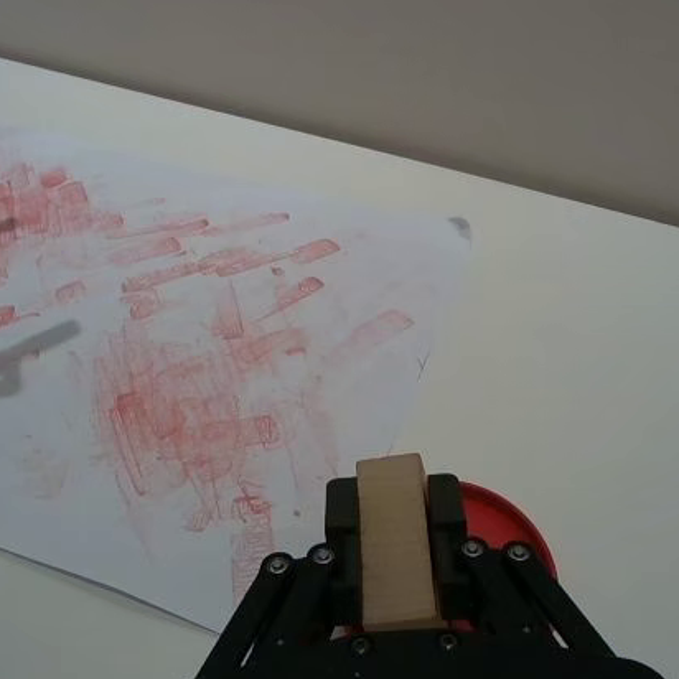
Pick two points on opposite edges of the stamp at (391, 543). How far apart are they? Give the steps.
True size ≈ 1.6 cm
Edge pixels: (359, 547), (426, 540)
Apparent size = √((426 − 359)² + (547 − 540)²) = 67 px
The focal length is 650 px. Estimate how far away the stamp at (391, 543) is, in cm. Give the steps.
Distance = focal length × true size / apparent size = 650 × 1.6 / 67 = 15.5 cm
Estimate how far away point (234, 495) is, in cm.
22.1
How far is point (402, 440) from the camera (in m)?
0.235
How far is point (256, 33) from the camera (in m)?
0.348
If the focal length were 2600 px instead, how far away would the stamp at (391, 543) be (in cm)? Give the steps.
Distance = focal length × true size / apparent size = 2600 × 1.6 / 67 = 62.1 cm
